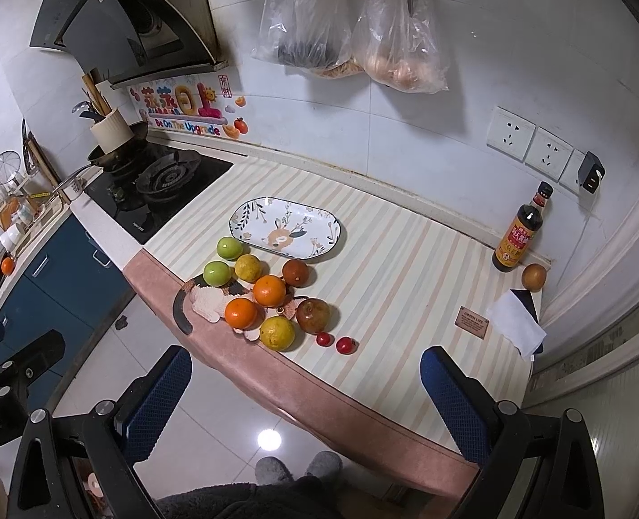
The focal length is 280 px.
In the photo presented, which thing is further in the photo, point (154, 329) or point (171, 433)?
point (154, 329)

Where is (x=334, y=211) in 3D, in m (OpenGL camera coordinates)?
(0.039, 0.122, -0.707)

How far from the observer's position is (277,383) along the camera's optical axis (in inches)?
18.06

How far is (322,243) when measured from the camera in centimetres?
63.2

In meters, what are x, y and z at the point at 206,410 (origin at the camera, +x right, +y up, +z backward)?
(-0.527, -0.709, -1.093)

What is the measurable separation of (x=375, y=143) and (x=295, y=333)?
1.552ft

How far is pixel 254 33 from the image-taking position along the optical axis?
514 mm

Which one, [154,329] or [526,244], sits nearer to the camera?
[526,244]

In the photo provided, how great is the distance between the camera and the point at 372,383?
452mm

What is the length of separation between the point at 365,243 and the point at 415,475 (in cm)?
49.9

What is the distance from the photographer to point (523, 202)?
491mm

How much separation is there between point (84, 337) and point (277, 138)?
155.8 cm

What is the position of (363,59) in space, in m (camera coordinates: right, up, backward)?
(0.081, 0.354, -0.396)

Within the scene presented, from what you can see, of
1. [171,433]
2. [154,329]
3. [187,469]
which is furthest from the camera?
[154,329]

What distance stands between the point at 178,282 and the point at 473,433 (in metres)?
0.656

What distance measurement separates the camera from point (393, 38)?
326mm

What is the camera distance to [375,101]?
53.6cm

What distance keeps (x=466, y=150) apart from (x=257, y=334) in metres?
0.577

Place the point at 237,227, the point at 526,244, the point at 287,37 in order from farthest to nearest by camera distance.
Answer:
1. the point at 237,227
2. the point at 526,244
3. the point at 287,37

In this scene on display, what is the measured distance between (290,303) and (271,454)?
878mm

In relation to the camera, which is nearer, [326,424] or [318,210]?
[326,424]

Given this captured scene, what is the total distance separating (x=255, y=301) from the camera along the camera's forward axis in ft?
1.851

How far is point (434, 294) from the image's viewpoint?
21.77 inches
